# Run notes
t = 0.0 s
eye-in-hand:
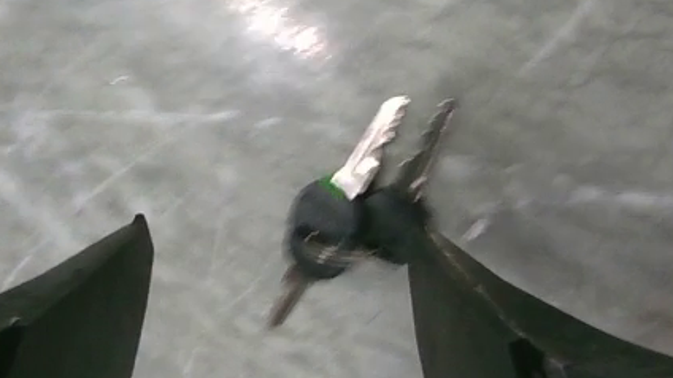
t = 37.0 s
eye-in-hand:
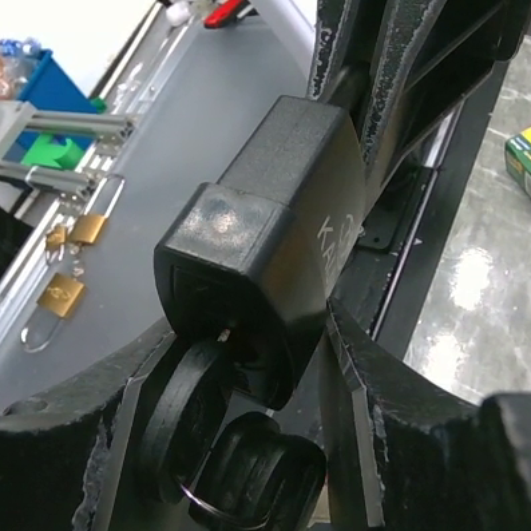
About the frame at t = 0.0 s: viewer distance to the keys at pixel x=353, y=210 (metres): 0.19
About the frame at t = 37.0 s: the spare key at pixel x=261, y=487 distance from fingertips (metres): 0.06
